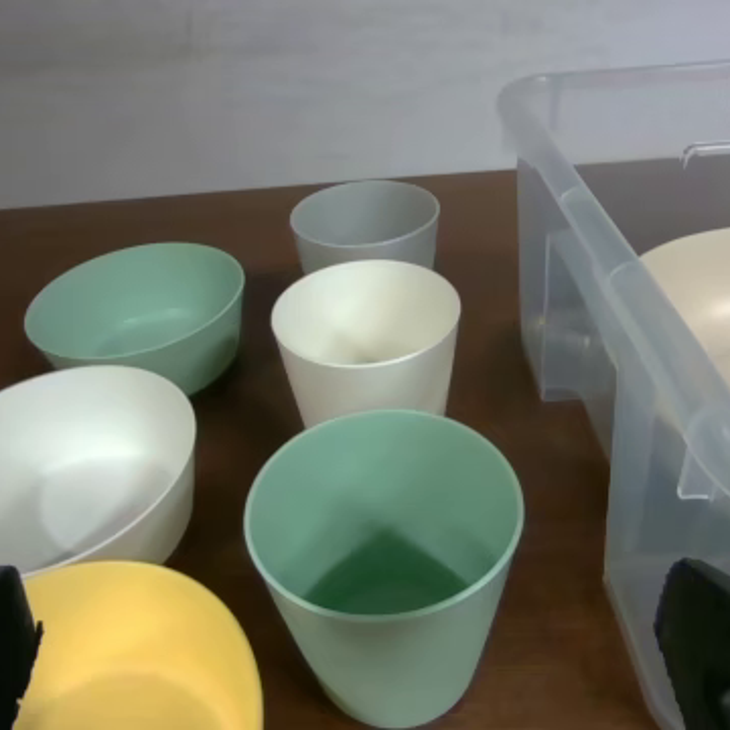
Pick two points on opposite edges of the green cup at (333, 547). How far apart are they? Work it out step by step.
True span ~ 7.4 cm
Endpoints: (243, 519), (498, 600)
Span in the image = sqrt((498 - 243)**2 + (600 - 519)**2) = 268 px
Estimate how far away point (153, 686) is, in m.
0.231
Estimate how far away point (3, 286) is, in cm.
49.3
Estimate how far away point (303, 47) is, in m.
0.528
